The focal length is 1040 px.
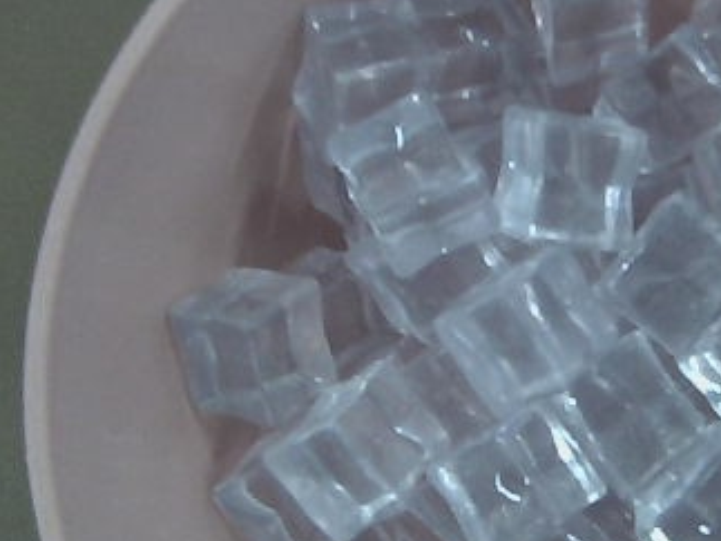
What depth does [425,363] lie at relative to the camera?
18.9 centimetres

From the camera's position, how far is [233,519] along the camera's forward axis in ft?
0.648

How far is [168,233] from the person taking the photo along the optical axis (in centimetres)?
18.4

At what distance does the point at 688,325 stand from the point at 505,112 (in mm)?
51

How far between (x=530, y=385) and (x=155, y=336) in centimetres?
6.7

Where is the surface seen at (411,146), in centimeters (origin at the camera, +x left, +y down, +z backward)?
(-0.9, -2.2, -18.6)

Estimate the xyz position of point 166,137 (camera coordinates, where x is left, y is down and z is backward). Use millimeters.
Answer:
(31, -21, -171)

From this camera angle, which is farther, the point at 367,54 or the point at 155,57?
the point at 367,54

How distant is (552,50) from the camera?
0.625 feet

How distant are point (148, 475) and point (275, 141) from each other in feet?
0.208

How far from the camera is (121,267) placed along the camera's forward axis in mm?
173

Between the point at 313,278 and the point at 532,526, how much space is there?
6.2 centimetres

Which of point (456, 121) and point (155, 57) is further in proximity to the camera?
point (456, 121)

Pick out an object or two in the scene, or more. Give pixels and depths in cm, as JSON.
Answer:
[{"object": "ice", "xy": [628, 396], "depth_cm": 18.1}]

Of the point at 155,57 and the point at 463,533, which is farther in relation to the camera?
the point at 463,533

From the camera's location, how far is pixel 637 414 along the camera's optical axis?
181 mm

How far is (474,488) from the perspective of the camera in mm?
185

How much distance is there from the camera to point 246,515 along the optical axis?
0.196m
